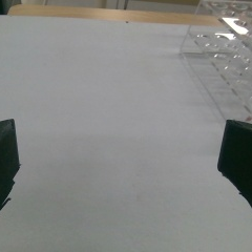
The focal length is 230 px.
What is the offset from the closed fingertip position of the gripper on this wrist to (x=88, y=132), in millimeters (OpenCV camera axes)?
(-27, 4, 87)

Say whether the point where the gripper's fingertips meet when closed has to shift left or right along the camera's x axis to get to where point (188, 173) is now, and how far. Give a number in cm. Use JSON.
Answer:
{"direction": "right", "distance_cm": 5.5}

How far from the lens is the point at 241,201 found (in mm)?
184

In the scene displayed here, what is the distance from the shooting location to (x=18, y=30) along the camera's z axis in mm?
297

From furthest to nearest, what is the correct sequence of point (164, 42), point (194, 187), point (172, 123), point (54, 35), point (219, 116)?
point (164, 42) > point (54, 35) > point (219, 116) > point (172, 123) > point (194, 187)

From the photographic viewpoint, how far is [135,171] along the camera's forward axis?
0.596 ft

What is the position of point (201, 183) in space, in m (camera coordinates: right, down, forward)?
(0.058, 0.045, 0.188)

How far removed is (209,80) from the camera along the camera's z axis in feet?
0.958

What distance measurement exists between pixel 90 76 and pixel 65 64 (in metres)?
0.036

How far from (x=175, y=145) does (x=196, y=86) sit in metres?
0.102

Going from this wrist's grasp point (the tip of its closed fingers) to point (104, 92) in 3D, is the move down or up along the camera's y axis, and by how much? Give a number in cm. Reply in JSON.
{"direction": "up", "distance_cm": 3.7}

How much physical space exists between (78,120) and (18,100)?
0.063 meters

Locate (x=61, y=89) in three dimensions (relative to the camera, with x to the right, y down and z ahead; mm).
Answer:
(-68, -38, 231)

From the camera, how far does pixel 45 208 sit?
0.479 ft

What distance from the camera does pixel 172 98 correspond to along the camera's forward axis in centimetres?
25.7

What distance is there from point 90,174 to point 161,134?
0.259 ft

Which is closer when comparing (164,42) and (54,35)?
(54,35)

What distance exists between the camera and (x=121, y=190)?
168 millimetres

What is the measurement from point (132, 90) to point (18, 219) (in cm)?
16.9

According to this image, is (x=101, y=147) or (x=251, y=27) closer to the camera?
(x=101, y=147)

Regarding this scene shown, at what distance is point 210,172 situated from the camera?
196 millimetres

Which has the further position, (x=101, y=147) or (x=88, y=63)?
(x=88, y=63)

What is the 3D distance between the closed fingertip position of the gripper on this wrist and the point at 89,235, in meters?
0.075

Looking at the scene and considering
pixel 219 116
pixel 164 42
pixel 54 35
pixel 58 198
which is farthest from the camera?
pixel 164 42

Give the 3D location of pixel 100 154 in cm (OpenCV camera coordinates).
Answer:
(-2.1, 2.4, 18.5)

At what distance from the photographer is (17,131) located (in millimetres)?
184
